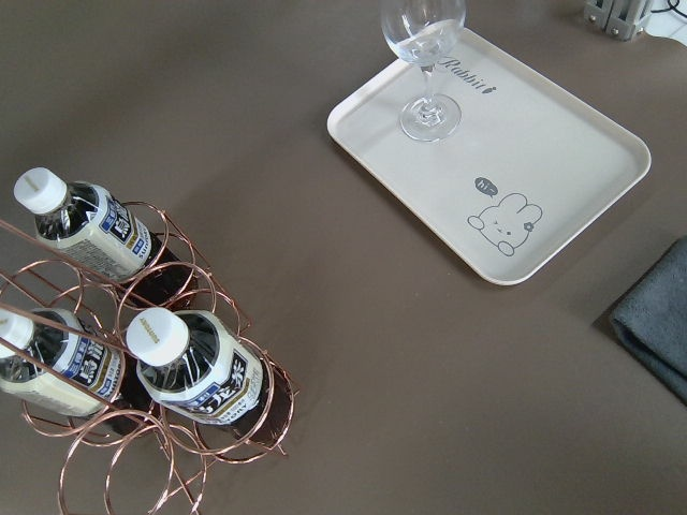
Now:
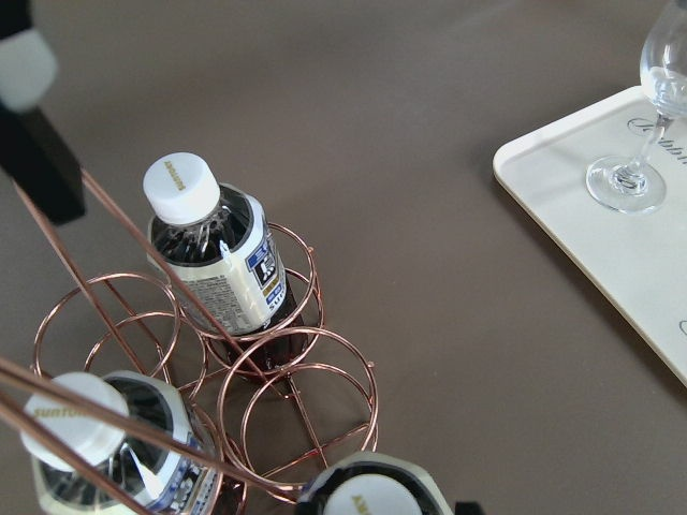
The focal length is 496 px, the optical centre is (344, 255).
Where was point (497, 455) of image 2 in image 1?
[344, 340]
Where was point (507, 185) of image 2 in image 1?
[340, 140]
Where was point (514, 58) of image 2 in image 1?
[345, 27]
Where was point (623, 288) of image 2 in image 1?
[428, 200]
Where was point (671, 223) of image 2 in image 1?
[465, 141]
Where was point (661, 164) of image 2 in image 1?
[459, 94]
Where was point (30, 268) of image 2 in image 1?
out of view
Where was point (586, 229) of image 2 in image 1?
[402, 161]
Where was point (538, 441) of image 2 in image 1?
[371, 324]
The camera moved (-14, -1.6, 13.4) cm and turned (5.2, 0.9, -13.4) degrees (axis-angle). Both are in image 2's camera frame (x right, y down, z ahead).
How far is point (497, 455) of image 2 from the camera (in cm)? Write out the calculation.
Same point in image 1: (344, 340)
Lens distortion: small
With the camera's turn undone = (344, 340) rotated by (-5.2, -0.9, 13.4) degrees = (311, 384)
Shift in x = 311 - 497 = -186 px
Pixels from centre = 311 - 344 = -33 px
Depth = (focal length × move right - pixels from centre × move ahead) / shift = (496 × (-14) - (-33) × 13.4) / (-186) = (-6944 - (-442.2)) / (-186) = -6501.8 / (-186) = 35.0 cm
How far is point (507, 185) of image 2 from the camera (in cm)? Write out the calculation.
Same point in image 1: (340, 140)
Lens distortion: small
With the camera's turn undone = (340, 140) rotated by (-5.2, -0.9, 13.4) degrees = (354, 187)
Shift in x = 354 - 507 = -153 px
Pixels from centre = 354 - 344 = 10 px
Depth = (focal length × move right - pixels from centre × move ahead) / shift = (496 × (-14) - 10 × 13.4) / (-153) = (-6944 - 134) / (-153) = -7078 / (-153) = 46.3 cm
